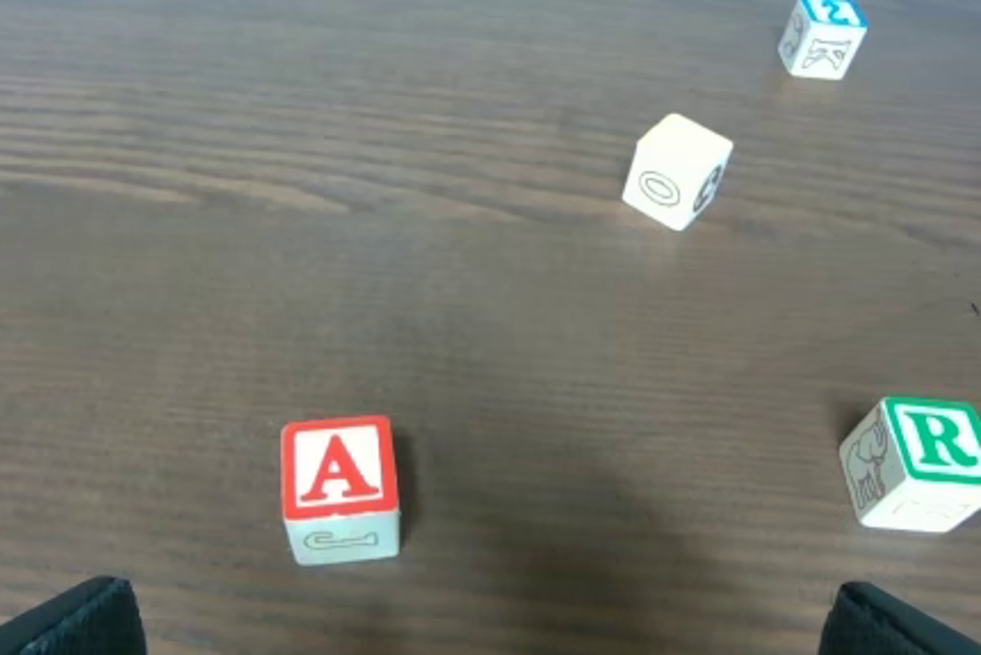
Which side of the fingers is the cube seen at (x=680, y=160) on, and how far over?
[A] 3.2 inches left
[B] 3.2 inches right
B

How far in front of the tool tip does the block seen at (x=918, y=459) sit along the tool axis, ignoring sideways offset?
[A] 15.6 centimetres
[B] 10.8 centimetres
B

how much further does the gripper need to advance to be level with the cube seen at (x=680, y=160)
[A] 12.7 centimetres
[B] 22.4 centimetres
B

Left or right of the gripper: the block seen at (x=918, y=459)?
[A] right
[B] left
A

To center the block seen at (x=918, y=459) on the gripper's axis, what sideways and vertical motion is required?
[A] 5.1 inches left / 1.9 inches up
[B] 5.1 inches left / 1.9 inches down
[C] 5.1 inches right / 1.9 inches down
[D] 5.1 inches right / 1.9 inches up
C

